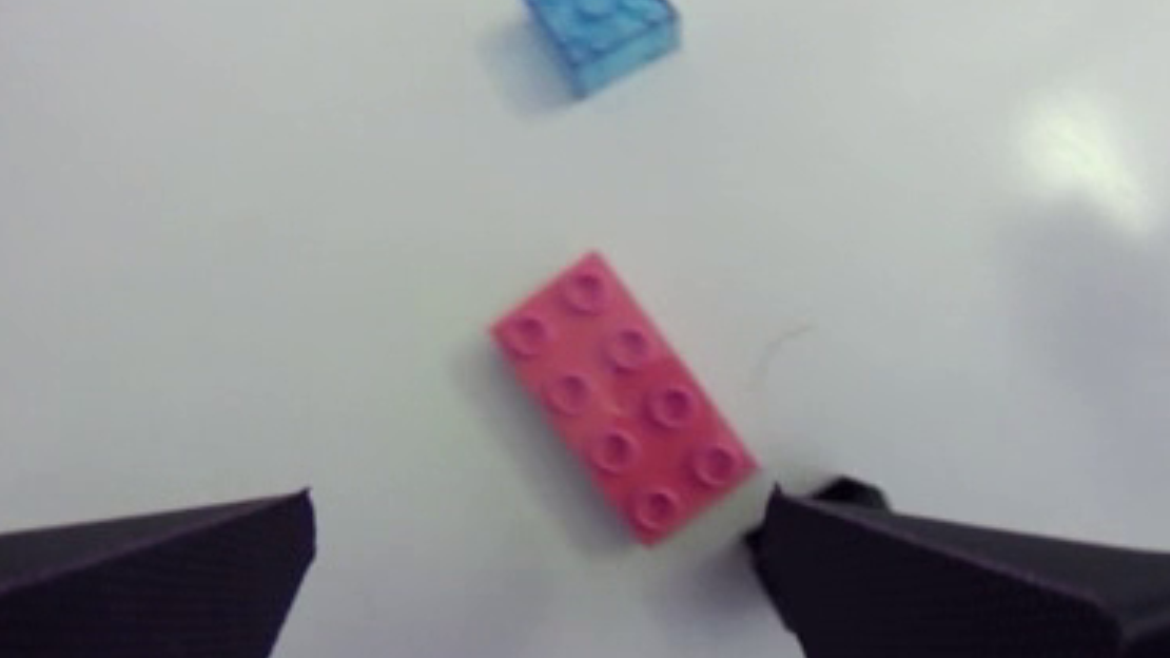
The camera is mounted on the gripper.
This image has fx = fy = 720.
the red two-by-four brick at <624, 397>, width
Give it in meters. 0.032 metres
please estimate depth for the small blue brick at <602, 20>
Give it in meters. 0.168 metres
Calculate the distance from the red two-by-four brick at <624, 397> to the small blue brick at <602, 20>. Give it in meters. 0.093 metres
how long is the red two-by-four brick at <624, 397>
Give it in meters. 0.061 metres
